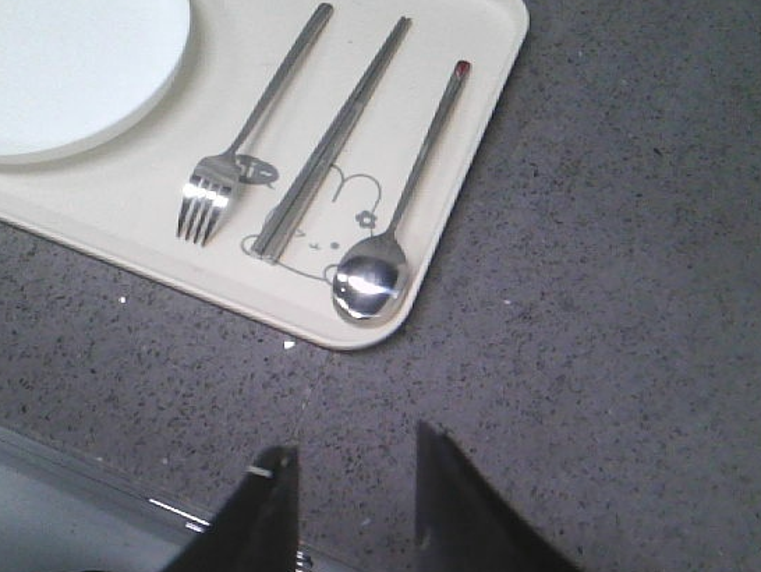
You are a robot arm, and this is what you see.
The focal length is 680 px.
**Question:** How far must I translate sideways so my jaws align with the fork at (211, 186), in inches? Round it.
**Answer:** Left 3 inches

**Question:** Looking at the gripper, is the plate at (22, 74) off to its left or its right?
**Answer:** Left

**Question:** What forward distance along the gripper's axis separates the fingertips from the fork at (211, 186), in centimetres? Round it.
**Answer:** 27 centimetres

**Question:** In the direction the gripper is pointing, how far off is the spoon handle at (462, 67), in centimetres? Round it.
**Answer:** 34 centimetres

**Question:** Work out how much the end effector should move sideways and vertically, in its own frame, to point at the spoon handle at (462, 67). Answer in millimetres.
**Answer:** Right 63 millimetres, then up 60 millimetres

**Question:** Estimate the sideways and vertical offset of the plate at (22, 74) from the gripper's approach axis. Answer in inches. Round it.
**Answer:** Left 8 inches, then up 2 inches

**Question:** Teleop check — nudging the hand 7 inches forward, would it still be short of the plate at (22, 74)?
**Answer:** Yep

